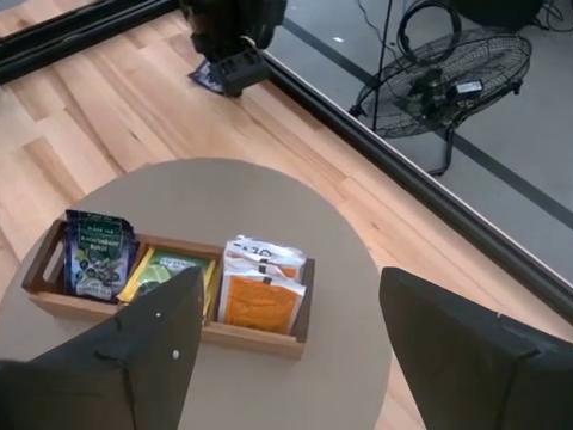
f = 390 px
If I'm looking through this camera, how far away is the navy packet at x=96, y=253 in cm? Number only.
34.4
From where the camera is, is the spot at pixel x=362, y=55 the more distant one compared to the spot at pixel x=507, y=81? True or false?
True.
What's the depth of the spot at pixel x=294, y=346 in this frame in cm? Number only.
31.7
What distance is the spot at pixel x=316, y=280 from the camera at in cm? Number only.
39.5
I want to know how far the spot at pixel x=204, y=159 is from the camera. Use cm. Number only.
47.0
